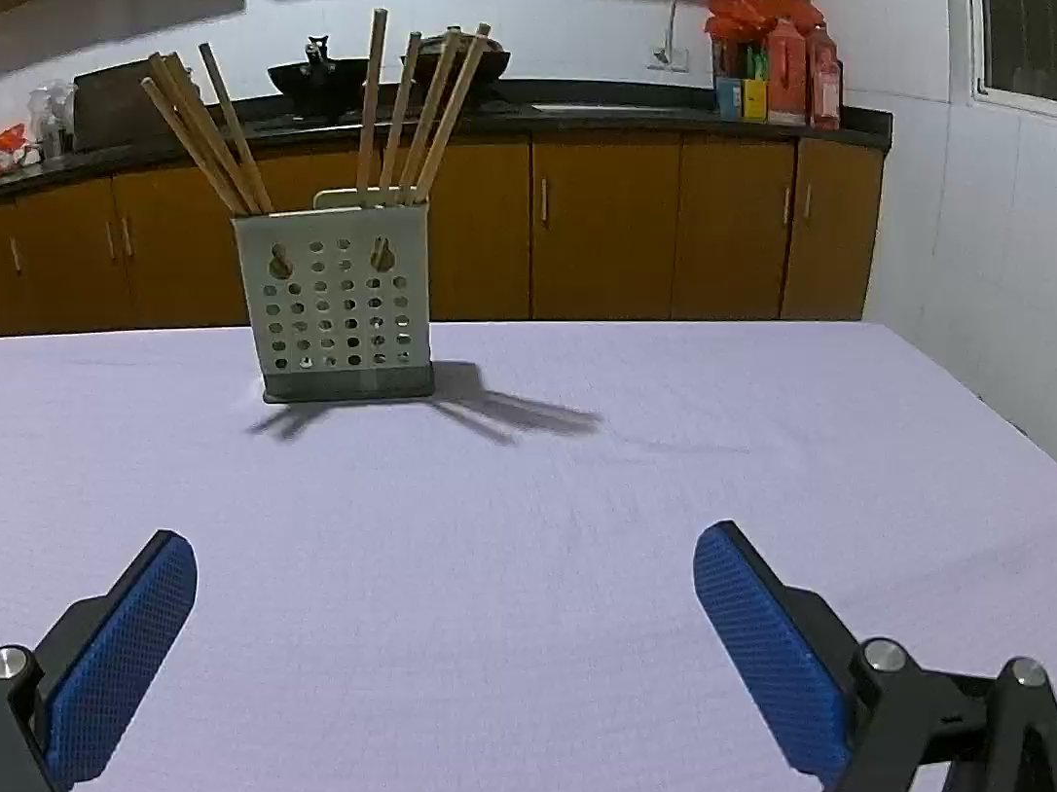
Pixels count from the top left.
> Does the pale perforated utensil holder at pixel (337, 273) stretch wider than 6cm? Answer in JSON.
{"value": true}
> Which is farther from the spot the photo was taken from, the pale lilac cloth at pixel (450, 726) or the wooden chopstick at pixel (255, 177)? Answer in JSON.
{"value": "wooden chopstick"}
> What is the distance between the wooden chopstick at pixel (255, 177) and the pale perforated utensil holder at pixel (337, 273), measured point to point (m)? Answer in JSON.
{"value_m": 0.087}
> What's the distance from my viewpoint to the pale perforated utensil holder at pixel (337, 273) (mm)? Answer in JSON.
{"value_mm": 405}
